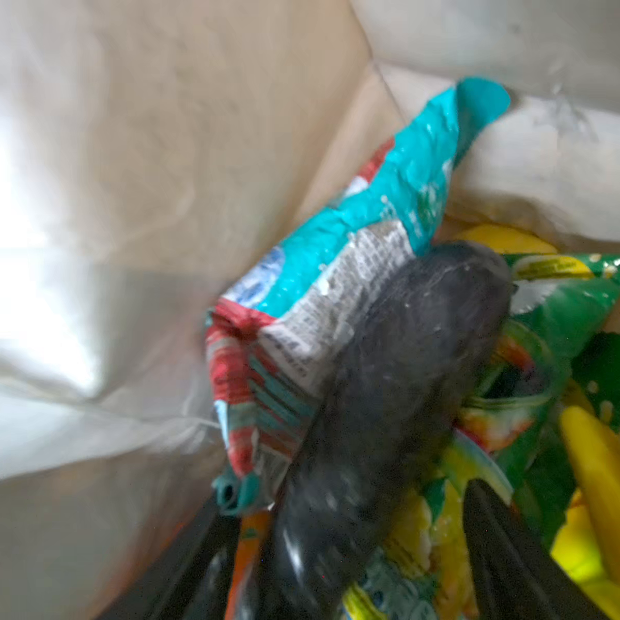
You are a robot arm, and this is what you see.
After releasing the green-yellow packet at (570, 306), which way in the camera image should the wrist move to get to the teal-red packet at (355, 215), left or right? Left.
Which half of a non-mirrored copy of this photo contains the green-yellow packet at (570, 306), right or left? Right.
